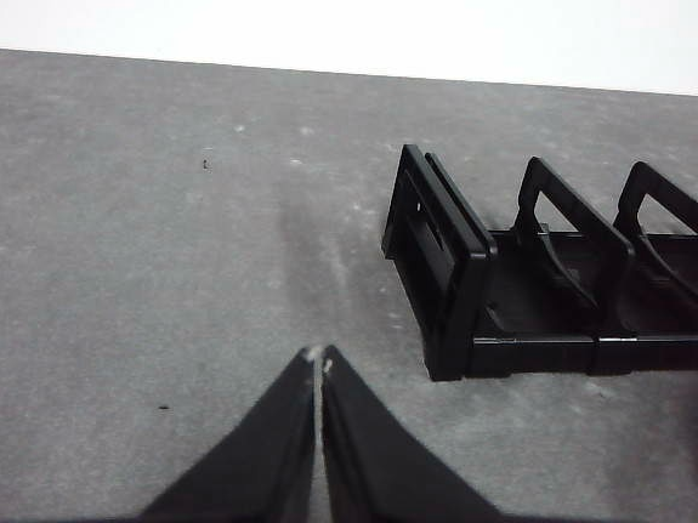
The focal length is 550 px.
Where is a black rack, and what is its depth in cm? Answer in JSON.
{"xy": [594, 299], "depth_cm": 29.7}
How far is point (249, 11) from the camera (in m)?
0.662
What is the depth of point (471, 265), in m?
0.244
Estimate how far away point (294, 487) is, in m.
0.090
